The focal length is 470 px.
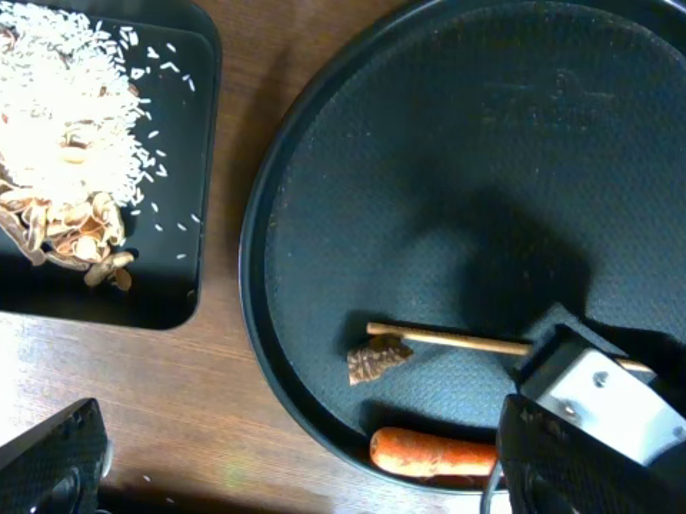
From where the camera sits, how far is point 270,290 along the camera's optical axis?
319mm

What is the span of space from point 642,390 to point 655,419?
0.017 m

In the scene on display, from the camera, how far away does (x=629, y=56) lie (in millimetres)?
300

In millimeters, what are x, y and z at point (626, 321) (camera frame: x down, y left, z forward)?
(48, -209, 359)

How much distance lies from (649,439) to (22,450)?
10.39 inches

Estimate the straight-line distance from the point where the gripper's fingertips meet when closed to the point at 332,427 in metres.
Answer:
0.272

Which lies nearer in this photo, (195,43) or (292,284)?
(195,43)

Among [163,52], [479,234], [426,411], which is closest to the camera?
[163,52]

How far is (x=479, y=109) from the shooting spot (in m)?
0.299

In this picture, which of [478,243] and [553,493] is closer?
[553,493]

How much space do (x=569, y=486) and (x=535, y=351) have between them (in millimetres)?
196

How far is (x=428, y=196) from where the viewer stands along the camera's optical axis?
1.026ft

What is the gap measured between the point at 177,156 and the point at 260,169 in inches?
2.17

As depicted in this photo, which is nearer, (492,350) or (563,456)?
(563,456)

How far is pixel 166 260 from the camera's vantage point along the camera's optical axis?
305mm

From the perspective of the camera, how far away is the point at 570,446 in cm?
7.4

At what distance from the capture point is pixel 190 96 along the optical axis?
0.908 feet

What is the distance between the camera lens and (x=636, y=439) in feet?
0.766

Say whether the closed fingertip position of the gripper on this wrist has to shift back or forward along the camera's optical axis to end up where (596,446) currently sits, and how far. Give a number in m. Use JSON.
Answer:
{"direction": "back", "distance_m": 0.021}

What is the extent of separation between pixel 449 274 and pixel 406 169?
0.081 m

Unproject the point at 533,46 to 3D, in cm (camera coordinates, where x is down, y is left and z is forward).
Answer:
(-12.9, -11.6, 29.1)

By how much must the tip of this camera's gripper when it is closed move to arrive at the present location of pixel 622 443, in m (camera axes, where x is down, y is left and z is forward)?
(0.057, -0.144, 0.140)

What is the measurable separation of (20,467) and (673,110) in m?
0.381

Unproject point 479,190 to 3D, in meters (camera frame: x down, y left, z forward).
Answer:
(-0.044, -0.090, 0.316)

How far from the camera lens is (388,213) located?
0.313 metres

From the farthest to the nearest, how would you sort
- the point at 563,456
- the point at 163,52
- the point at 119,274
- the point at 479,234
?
the point at 479,234
the point at 119,274
the point at 163,52
the point at 563,456

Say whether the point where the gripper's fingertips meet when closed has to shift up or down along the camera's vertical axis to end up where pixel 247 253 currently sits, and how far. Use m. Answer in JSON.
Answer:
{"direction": "up", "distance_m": 0.036}
